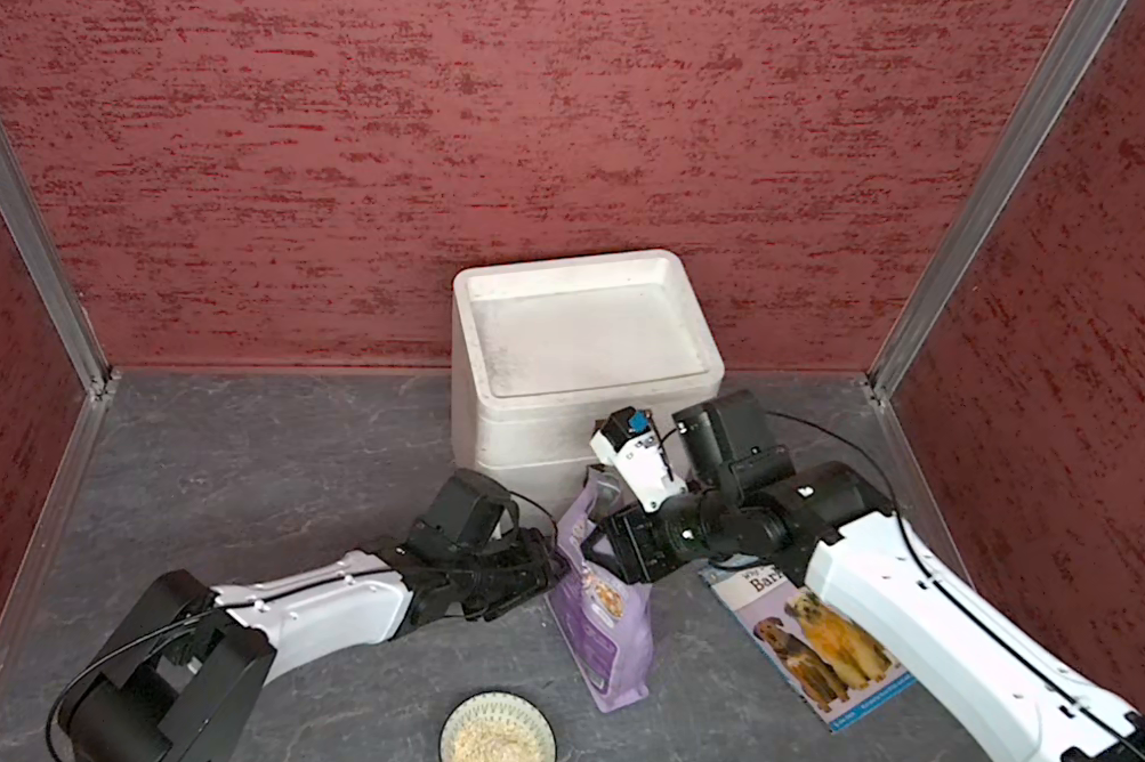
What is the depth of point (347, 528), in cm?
106.2
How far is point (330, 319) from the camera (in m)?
1.196
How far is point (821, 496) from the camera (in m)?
0.567
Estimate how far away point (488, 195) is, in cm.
103.4
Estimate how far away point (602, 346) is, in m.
0.930
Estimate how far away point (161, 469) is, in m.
1.121
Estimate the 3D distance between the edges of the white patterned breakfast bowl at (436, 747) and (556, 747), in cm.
12.2
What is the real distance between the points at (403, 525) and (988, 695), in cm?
70.3
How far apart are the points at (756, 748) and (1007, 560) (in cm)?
41.6
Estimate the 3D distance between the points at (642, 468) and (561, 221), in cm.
45.5
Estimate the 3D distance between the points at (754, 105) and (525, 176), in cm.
26.9
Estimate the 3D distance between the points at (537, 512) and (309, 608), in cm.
29.2
